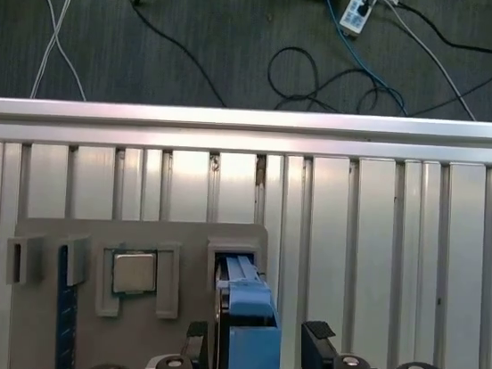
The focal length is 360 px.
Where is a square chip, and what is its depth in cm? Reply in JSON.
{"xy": [133, 273], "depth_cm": 28.0}
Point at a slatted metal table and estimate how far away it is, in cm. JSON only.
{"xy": [397, 249], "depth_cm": 30.5}
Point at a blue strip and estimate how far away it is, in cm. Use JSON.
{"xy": [61, 326], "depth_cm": 26.5}
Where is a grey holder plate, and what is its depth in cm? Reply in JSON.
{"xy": [49, 241], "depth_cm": 28.6}
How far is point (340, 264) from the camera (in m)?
0.301
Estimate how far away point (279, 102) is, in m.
1.158
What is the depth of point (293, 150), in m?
0.302
